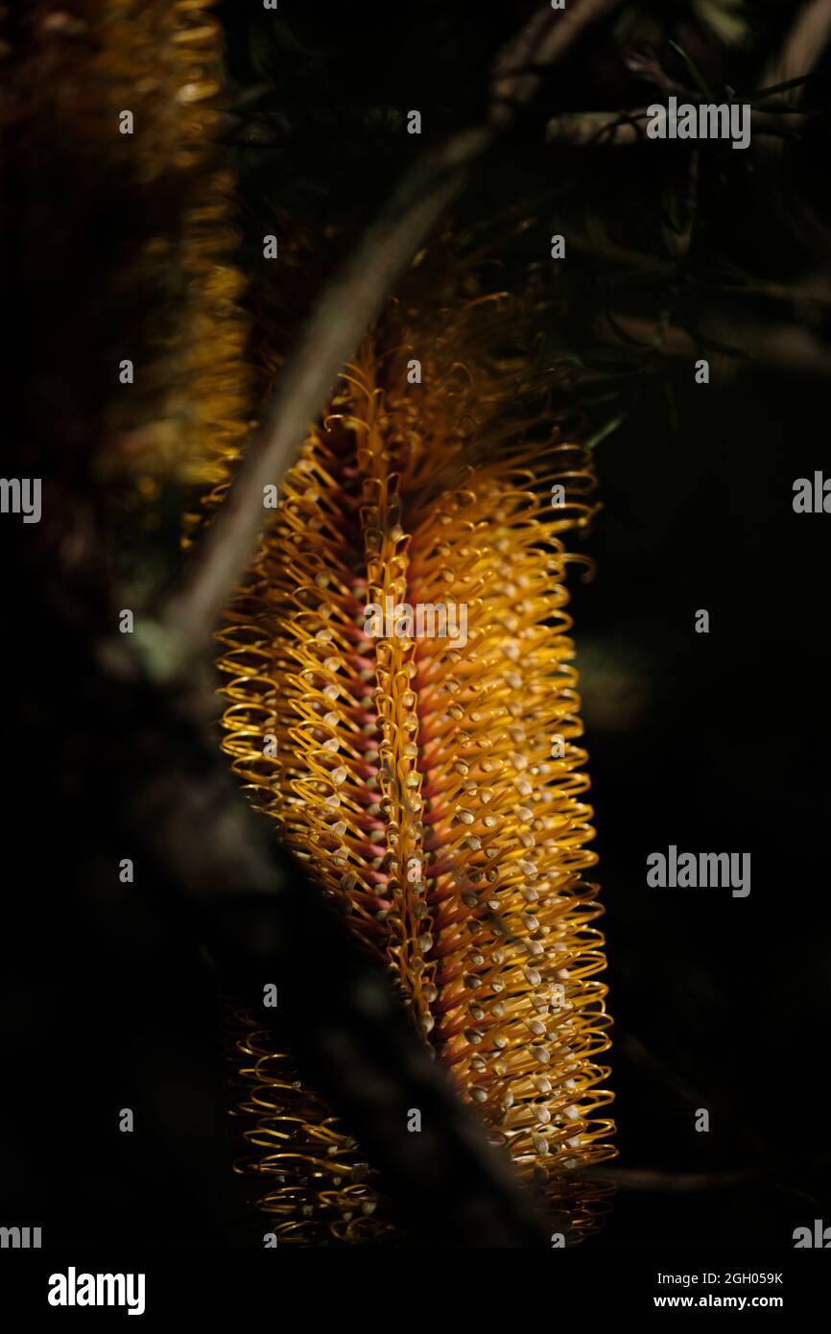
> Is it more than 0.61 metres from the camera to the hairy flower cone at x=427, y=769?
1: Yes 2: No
2
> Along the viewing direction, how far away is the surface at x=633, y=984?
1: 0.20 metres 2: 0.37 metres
2
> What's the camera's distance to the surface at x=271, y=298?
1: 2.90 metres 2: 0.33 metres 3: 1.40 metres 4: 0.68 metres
2
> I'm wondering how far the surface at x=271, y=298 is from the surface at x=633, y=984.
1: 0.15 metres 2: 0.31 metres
1
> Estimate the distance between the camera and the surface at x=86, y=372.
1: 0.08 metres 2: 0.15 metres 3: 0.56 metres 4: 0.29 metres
4
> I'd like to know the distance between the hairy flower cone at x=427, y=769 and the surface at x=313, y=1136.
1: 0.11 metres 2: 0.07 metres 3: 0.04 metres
2
